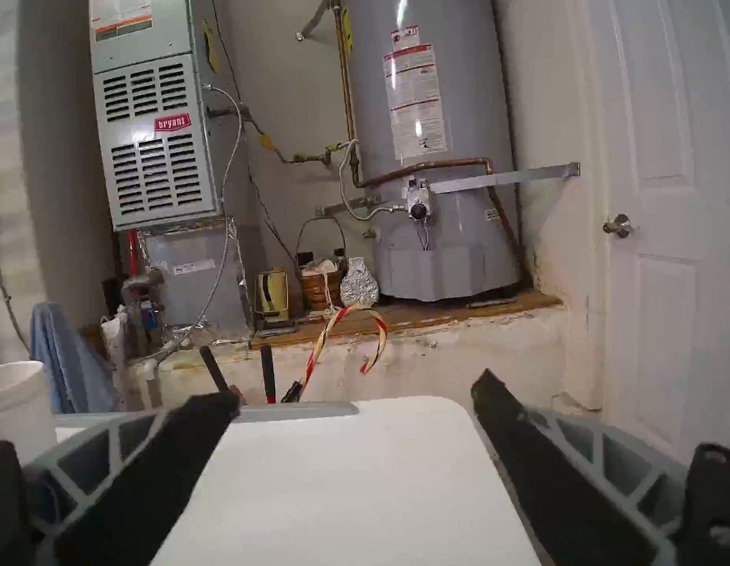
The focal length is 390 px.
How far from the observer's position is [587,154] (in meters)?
1.143

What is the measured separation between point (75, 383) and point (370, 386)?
2.935 ft

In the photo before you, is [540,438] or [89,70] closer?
[540,438]

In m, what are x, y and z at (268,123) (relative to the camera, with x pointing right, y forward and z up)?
(-0.474, 1.862, 0.795)

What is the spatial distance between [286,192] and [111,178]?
2.916 feet

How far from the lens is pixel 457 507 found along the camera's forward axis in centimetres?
25.7

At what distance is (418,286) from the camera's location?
4.547ft

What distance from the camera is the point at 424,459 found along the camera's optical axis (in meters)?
0.318

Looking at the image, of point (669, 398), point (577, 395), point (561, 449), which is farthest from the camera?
point (577, 395)

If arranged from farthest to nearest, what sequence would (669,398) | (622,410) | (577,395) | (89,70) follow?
(89,70) > (577,395) > (622,410) > (669,398)

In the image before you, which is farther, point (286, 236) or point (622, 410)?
point (286, 236)

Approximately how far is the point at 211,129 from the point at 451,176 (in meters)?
0.822

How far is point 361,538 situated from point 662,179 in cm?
110.9

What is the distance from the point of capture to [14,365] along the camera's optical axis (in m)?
0.271

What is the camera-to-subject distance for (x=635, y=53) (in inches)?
35.21

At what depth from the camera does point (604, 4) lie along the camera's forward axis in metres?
0.948

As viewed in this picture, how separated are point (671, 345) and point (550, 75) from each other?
3.095 feet

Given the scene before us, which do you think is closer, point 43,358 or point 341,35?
point 43,358

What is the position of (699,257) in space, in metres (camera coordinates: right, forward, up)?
(0.804, 0.825, 0.065)

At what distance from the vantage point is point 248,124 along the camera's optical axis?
182.2 centimetres

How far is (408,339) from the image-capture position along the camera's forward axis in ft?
4.292

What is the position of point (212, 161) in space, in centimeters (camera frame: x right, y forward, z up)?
(-48.2, 118.5, 38.9)

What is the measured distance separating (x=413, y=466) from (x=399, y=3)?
1.519 metres
